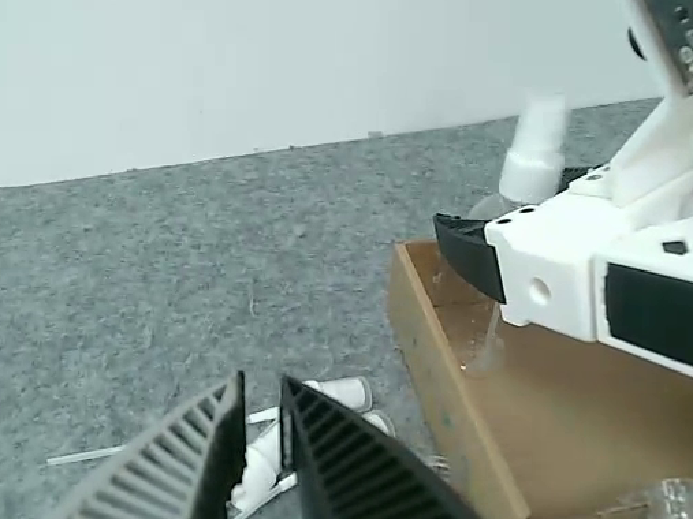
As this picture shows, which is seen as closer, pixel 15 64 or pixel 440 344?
pixel 440 344

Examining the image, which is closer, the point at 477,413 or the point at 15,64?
the point at 477,413

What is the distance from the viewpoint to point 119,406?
0.310 metres

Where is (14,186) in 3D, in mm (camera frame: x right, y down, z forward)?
(-254, -56, 463)

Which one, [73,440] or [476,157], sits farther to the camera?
[476,157]

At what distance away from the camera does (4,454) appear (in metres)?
0.287

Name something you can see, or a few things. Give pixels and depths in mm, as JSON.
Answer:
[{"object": "cardboard box", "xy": [450, 395], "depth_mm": 270}]

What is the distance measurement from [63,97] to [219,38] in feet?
0.392

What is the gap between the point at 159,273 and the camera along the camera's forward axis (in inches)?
14.88

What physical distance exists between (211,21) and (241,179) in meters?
0.110

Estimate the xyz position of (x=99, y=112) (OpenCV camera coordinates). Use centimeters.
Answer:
(-18.3, -10.8, 45.2)

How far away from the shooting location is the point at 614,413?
0.314 m

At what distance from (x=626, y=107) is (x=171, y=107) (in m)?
0.384

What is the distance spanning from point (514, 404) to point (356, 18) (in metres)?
0.299

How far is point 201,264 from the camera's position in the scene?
38.8 centimetres

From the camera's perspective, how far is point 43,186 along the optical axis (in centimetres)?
43.8

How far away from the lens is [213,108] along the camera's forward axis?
47.7 centimetres

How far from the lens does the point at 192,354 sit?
33.3cm
